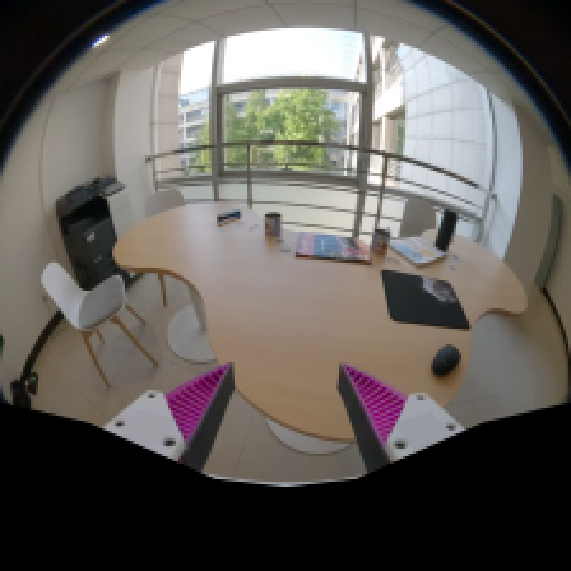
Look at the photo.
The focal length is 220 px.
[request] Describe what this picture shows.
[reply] A wide-angle view from a gripper with two pink-lined fingers shows a bright office with a curvy wooden table holding a few small items, white chairs, a printer by the wall and a large window looking out on green trees.
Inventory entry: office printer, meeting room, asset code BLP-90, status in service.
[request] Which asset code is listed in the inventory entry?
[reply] BLP-90
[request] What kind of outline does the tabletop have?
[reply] Curved and irregular, with rounded edges
[request] Length of the straight line joining the mouse at (x=447, y=360) and the desk at (x=256, y=294)?
[reply] That's roughly 20.6 in.
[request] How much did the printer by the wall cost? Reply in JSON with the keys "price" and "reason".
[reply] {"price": null, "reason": "The photo does not show what the printer cost."}
